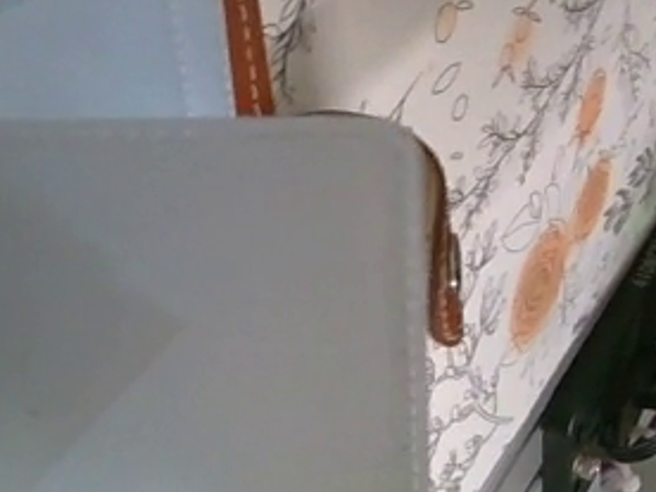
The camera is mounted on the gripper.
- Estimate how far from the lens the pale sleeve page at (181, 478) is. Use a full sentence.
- Along the camera's viewing axis, the pale sleeve page at (181, 478) is 8.6 cm out.
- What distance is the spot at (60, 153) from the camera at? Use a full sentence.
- The estimated depth of the spot at (60, 153) from the camera is 7.2 cm.
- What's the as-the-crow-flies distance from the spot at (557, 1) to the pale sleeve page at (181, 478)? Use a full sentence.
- The spot at (557, 1) and the pale sleeve page at (181, 478) sit about 18.5 cm from each other.
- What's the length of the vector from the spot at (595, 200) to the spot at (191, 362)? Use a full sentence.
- The Euclidean distance from the spot at (595, 200) to the spot at (191, 362) measures 25.3 cm.
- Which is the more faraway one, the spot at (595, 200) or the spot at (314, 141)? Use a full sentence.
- Of the spot at (595, 200) and the spot at (314, 141), the one with the larger depth is the spot at (595, 200).
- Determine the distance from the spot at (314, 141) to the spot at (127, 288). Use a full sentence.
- The Euclidean distance from the spot at (314, 141) to the spot at (127, 288) measures 2.1 cm.
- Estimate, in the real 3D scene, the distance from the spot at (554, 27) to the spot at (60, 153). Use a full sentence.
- Measured point to point, the spot at (554, 27) and the spot at (60, 153) are 19.0 cm apart.
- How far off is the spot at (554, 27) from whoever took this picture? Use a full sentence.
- The distance from the camera to the spot at (554, 27) is 23.9 cm.
